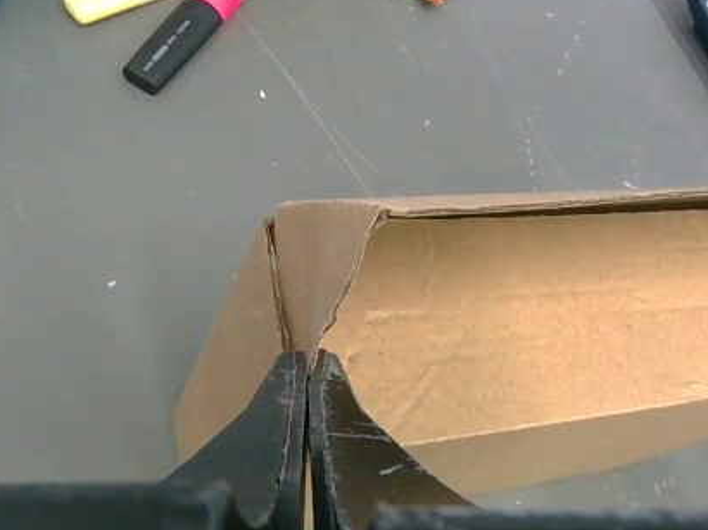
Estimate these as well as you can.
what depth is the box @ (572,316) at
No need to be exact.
Close to 0.18 m.
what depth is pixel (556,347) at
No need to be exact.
Close to 0.18 m.
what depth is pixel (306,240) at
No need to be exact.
Close to 0.14 m.
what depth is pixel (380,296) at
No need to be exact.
Close to 0.16 m.
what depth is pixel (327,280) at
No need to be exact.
Close to 0.14 m.
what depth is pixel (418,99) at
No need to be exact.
Close to 0.47 m.
